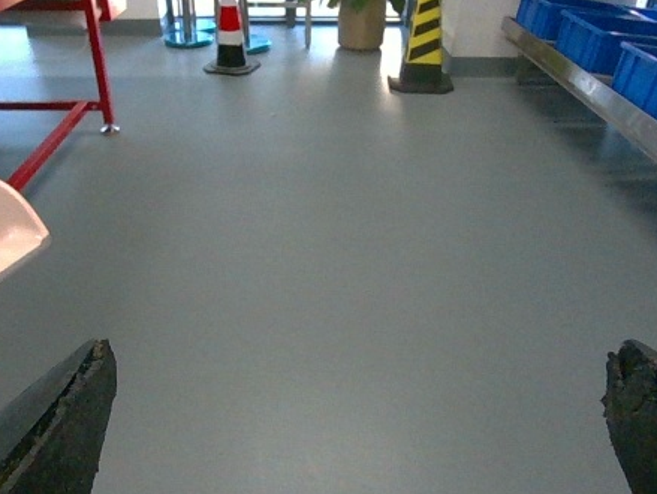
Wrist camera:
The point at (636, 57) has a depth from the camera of 2.098 m.
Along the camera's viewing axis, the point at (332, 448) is 1.301 m out.
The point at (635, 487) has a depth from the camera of 0.093 m.
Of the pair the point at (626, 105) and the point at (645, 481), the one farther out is the point at (626, 105).
